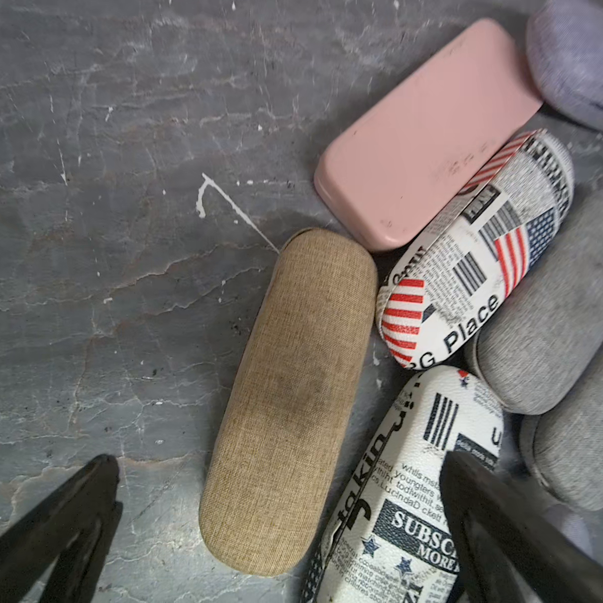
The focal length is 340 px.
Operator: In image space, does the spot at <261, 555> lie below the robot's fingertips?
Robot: Yes
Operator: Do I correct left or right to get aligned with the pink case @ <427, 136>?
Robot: Right
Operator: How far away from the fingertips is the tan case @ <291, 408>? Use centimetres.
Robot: 6.8 cm
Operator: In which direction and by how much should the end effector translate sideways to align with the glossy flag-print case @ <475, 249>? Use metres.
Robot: Right 0.106 m
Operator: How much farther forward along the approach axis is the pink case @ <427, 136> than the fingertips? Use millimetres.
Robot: 155 mm
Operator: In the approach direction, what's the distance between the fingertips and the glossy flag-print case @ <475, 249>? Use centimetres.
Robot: 11.2 cm
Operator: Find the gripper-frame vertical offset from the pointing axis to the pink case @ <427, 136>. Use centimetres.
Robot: Up 7.3 cm
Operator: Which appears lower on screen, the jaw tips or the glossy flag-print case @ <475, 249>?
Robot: The jaw tips
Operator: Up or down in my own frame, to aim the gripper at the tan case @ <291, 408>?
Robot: Down
